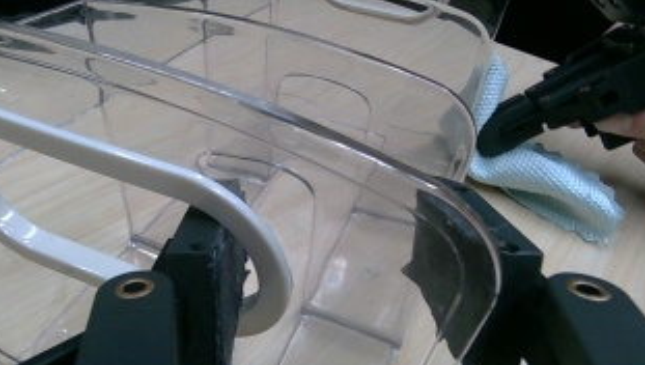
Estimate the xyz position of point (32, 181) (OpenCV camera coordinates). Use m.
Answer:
(-0.174, -0.001, 0.257)

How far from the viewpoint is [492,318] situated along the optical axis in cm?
7.7

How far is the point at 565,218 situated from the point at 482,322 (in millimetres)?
250

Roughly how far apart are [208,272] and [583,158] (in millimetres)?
365

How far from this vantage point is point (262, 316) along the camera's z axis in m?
0.091

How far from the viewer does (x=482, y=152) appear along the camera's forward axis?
30.1cm

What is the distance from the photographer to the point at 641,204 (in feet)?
1.053

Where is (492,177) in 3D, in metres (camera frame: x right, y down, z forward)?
(0.111, -0.003, 0.303)

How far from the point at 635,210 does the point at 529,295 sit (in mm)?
299

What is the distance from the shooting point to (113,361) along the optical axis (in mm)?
51

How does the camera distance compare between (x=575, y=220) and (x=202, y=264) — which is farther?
(x=575, y=220)

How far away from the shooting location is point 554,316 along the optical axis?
6.6 cm

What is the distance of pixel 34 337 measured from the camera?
7.20 inches

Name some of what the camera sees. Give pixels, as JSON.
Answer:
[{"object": "end wall", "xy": [268, 88]}]

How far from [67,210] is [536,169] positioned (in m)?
0.281

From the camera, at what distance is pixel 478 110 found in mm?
298

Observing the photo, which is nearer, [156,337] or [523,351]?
[156,337]

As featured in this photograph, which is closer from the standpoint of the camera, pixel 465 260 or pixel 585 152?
pixel 465 260
